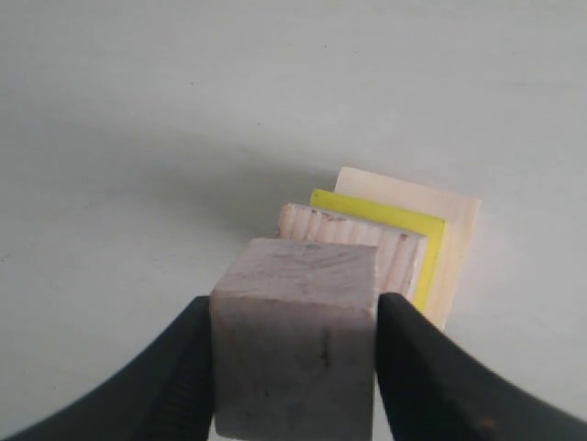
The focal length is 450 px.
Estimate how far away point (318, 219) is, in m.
0.15
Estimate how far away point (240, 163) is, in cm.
37.9
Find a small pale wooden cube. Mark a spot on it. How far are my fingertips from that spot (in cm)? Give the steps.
Where the fingertips would meet: at (298, 330), depth ≈ 12.0 cm
Small pale wooden cube: at (294, 303), depth ≈ 9.8 cm
Forward = object depth - fingertip depth = 9.8 - 12.0 = -2.2 cm
Right of the fingertips ≈ -0.1 cm
Down from the fingertips ≈ -1.2 cm
Total distance = √(forward² + right² + down²) = √((-2.2)² + (-0.1)² + (-1.2)²) = 2.5 cm
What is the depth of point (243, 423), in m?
0.11
